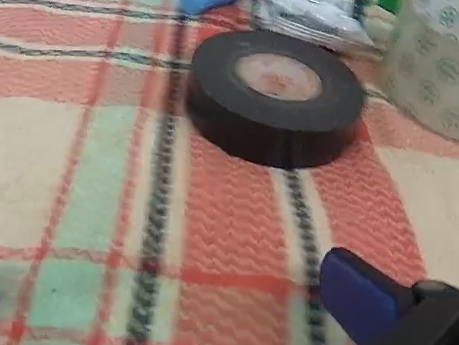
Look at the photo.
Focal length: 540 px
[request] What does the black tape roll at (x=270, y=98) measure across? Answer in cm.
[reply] 6.7 cm
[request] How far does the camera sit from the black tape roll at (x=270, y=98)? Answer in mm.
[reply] 205 mm
